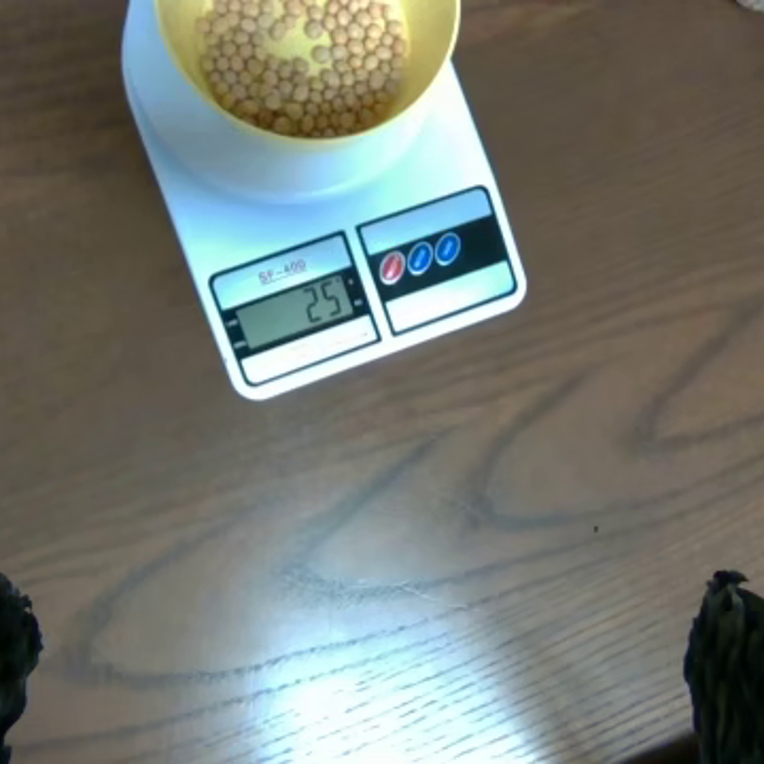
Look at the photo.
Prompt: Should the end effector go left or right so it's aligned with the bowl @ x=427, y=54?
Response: Looks like right.

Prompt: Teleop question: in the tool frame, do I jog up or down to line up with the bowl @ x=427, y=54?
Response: It's up.

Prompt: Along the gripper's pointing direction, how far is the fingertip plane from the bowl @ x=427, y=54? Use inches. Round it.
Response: I'd say 10 in.

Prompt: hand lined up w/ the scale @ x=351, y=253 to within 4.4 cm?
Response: yes

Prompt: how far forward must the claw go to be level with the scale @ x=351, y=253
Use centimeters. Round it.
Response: Roughly 25 cm ahead of the tips.

